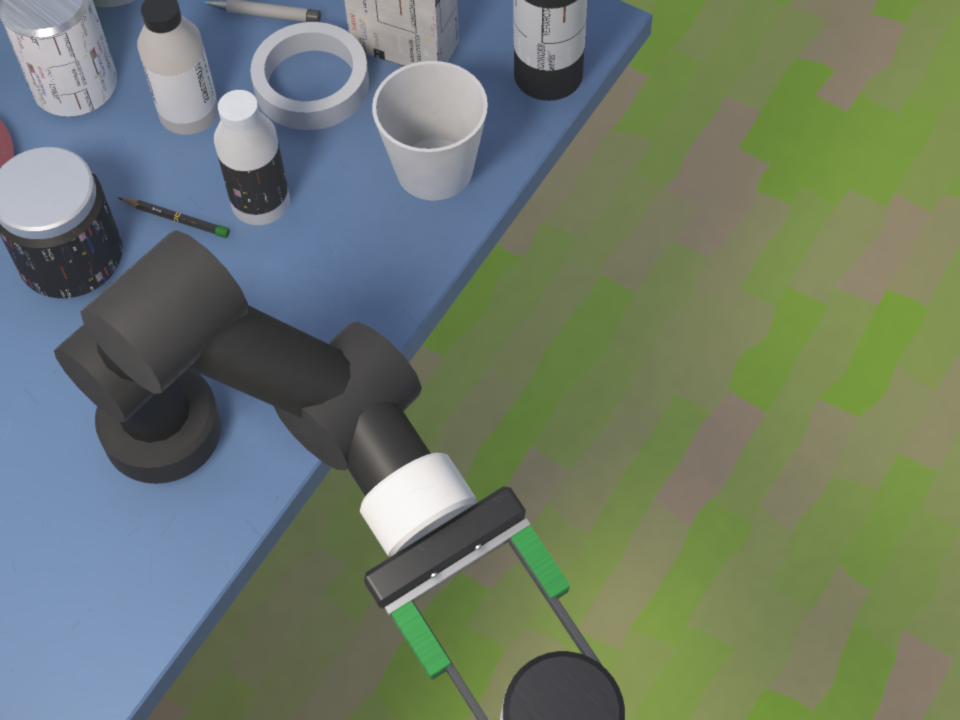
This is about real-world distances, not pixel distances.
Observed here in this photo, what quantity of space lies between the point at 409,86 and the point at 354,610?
2.568ft

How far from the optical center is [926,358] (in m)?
2.039

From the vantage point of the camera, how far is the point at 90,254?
4.099ft

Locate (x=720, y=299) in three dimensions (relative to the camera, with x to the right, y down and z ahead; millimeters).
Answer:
(313, -79, 2089)

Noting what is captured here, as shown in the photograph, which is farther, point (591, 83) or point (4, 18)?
point (591, 83)

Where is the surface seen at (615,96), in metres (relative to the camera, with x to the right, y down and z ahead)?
(0.190, -0.370, 2.259)

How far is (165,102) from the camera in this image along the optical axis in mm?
1333

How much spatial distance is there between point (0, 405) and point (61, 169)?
0.188 m

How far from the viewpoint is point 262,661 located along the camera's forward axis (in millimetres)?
1858

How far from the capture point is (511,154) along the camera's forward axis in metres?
1.350

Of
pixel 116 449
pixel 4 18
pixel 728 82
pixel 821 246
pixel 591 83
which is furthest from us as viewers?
pixel 728 82

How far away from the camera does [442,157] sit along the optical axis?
1.260m

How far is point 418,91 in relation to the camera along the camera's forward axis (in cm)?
131.3

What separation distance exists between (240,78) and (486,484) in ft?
2.380

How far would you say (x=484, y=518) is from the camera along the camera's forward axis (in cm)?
104.6

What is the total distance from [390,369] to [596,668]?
240mm
